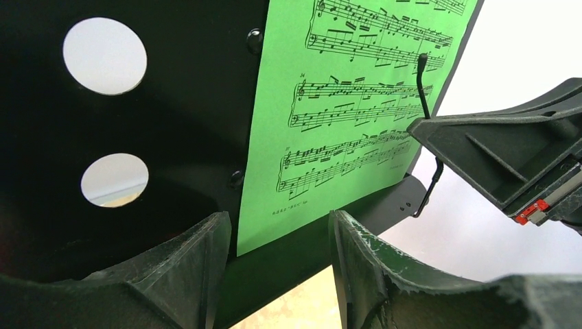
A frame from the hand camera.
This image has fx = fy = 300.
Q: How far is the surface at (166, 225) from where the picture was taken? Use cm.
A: That's 13.1 centimetres.
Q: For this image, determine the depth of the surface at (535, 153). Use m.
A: Maybe 0.193 metres.
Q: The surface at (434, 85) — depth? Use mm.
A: Estimated at 268 millimetres.
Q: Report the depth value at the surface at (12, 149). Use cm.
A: Estimated at 8.5 centimetres.
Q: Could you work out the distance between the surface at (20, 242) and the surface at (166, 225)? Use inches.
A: That's roughly 1.9 inches.
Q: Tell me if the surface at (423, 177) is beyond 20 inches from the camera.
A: Yes
